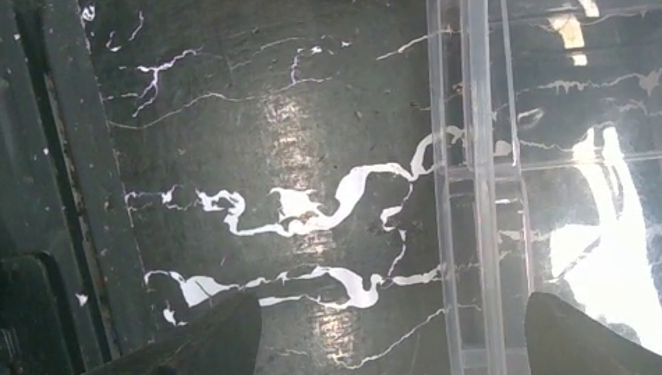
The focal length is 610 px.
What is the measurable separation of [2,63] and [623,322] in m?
0.312

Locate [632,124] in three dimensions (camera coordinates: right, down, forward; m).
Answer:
(0.131, -0.028, 0.253)

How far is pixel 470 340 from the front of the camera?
27.1cm

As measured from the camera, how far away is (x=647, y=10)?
0.249m

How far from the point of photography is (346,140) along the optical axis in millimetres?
276

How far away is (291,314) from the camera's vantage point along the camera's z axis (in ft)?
0.934

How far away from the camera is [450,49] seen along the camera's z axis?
265mm

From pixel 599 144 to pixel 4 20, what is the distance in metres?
0.279

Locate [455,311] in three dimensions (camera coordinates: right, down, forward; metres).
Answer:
(0.057, 0.057, 0.271)

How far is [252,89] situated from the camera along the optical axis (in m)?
0.282

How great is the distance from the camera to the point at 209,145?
287 mm

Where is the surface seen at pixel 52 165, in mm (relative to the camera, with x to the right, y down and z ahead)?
(-131, -10, 303)

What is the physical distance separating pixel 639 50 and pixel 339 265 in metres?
0.162

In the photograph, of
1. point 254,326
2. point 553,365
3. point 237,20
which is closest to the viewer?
point 553,365

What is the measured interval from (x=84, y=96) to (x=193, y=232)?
8.0cm

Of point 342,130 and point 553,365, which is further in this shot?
point 342,130

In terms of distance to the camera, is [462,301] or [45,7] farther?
[45,7]

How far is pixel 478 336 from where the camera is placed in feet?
0.887

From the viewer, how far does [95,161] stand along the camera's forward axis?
0.979ft

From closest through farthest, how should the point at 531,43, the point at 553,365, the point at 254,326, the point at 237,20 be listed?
the point at 553,365 → the point at 254,326 → the point at 531,43 → the point at 237,20

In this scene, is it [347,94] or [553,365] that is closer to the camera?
[553,365]

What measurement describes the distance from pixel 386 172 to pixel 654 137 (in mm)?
119

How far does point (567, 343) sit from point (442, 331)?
0.167m
